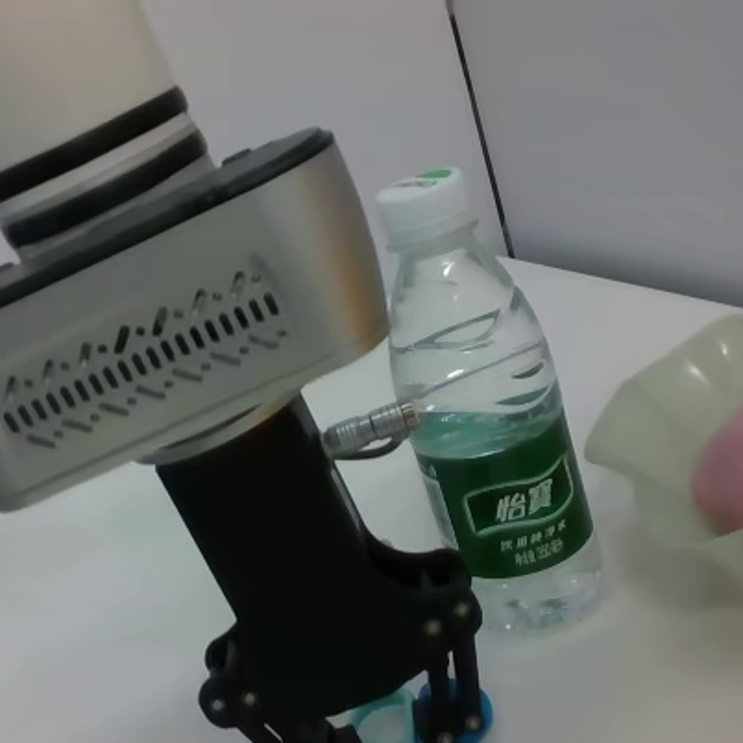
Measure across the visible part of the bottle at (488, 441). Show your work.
Actual span: about 18.1 cm
Endpoints: (421, 174), (536, 631)
Span in the image = sqrt((536 - 421)^2 + (631 - 174)^2) = 471 px
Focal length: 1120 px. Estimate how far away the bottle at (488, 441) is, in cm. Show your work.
Depth = focal length * actual span / span in the image = 1120 * 18.1 / 471 = 43.0 cm
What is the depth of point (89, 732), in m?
0.479
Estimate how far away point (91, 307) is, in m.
0.239
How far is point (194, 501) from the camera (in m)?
0.294
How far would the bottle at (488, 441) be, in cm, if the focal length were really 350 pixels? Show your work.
Depth = focal length * actual span / span in the image = 350 * 18.1 / 471 = 13.5 cm
